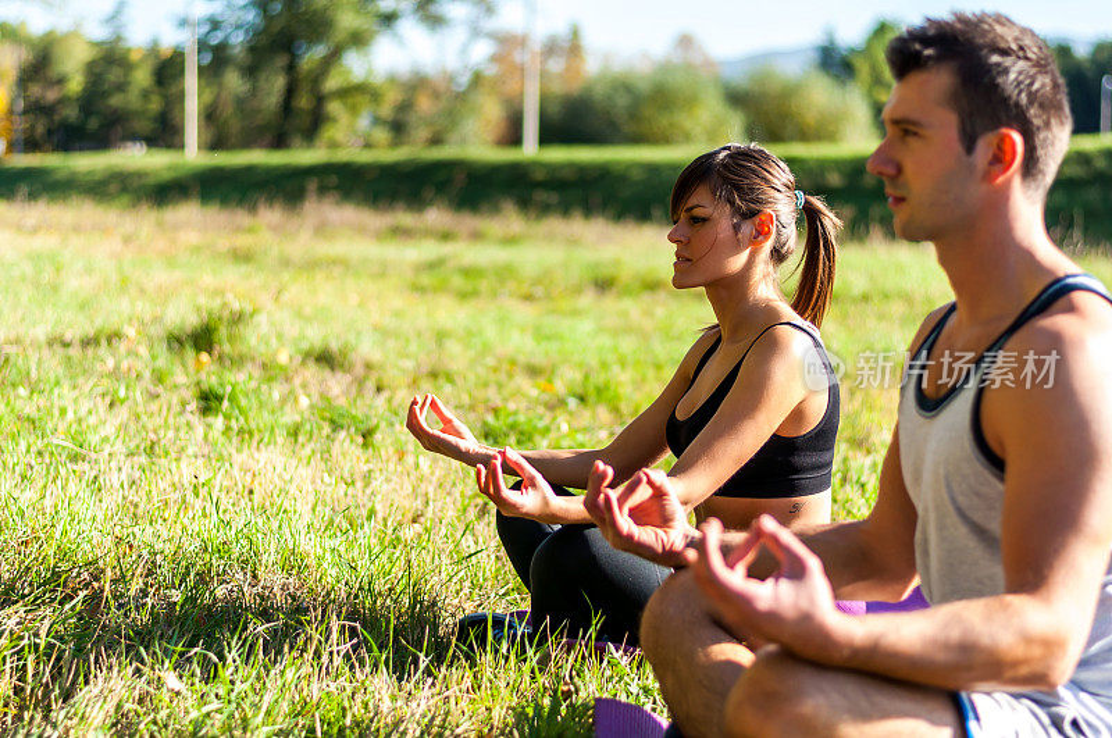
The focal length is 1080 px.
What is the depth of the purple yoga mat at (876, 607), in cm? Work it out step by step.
Opposite edges: (840, 611), (923, 594)
True size ≈ 21.8 cm
Size in the image = √((923 - 840)² + (611 - 594)²) = 85 px
Distance = focal length · true size / size in the image = 1080 · 21.8 / 85 = 277.0 cm
